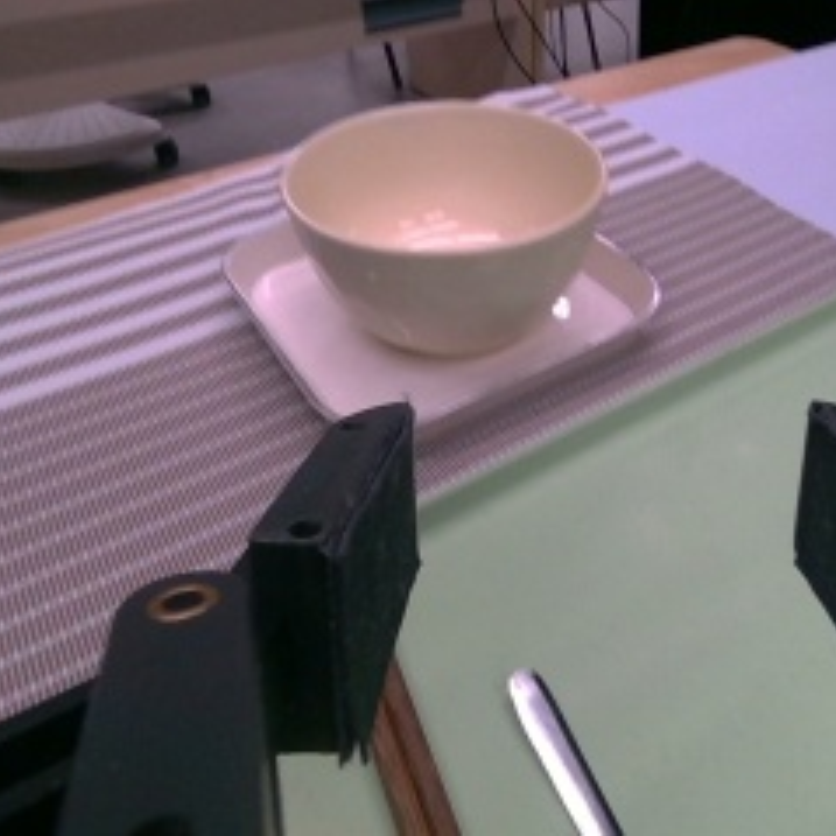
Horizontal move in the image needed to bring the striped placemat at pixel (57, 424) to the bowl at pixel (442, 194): right.
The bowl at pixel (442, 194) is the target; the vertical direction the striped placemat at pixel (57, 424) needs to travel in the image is up.
